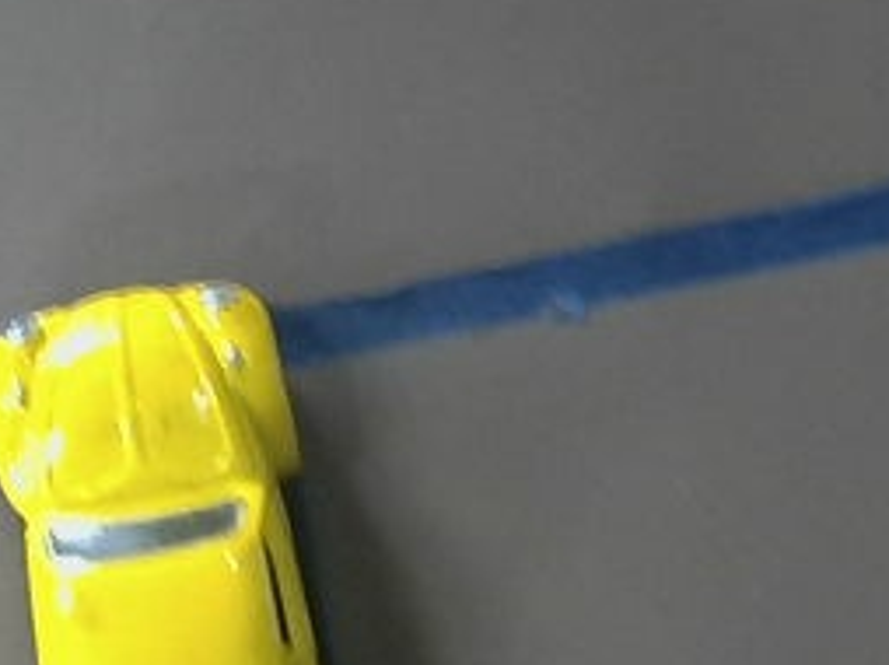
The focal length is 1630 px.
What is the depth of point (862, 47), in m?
0.265
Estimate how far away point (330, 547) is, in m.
0.272
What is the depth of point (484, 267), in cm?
26.9
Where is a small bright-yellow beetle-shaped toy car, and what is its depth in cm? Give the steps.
Location: (134, 404)
Endpoints: (40, 652), (305, 603)
Apparent size = √((305 - 40)² + (652 - 603)²) = 269 px
Actual size ≈ 4.1 cm
Distance = focal length · actual size / apparent size = 1630 · 4.1 / 269 = 24.8 cm
